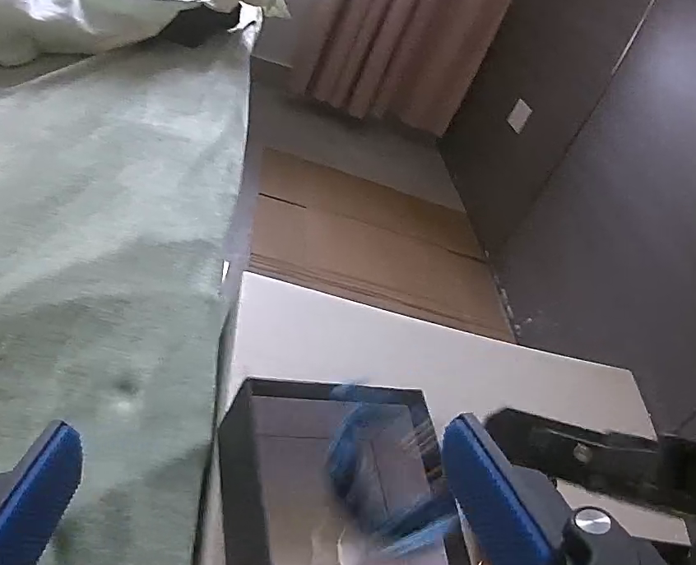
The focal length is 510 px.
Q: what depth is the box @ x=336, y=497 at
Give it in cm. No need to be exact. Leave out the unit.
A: 23
